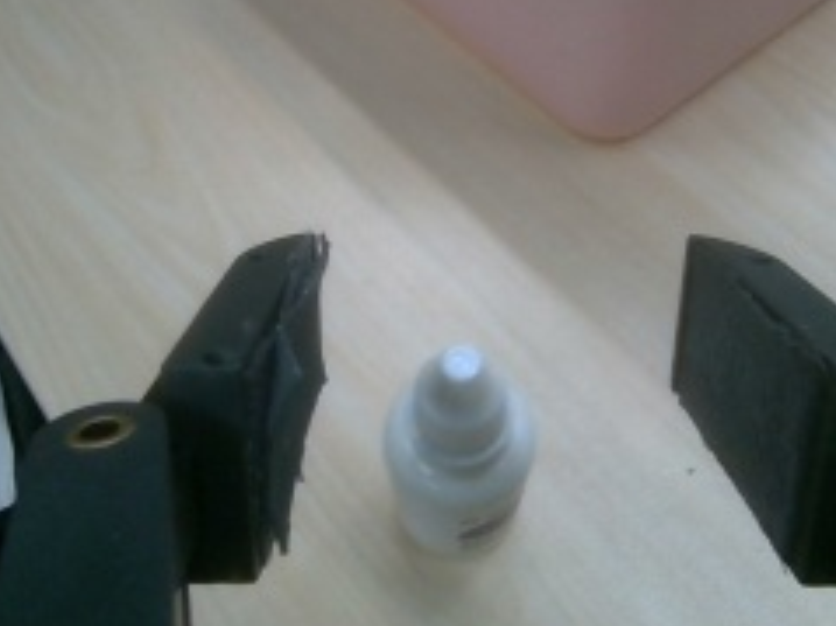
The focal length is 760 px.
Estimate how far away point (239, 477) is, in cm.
6.9
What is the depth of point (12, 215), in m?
0.245
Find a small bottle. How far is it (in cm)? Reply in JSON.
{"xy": [459, 431], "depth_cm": 12.7}
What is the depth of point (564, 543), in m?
0.188
